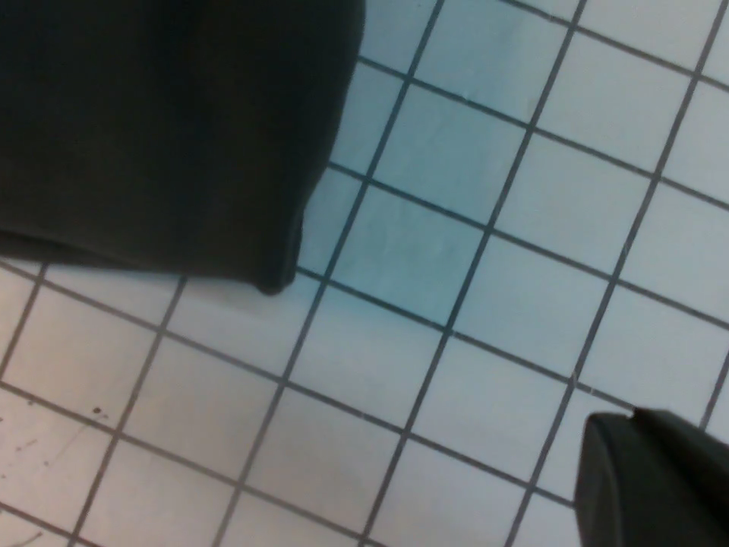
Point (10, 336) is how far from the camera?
25.1 centimeters

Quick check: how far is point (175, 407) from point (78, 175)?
8.6 centimeters

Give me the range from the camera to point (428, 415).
24.3 centimeters

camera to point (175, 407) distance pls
24.7 centimeters

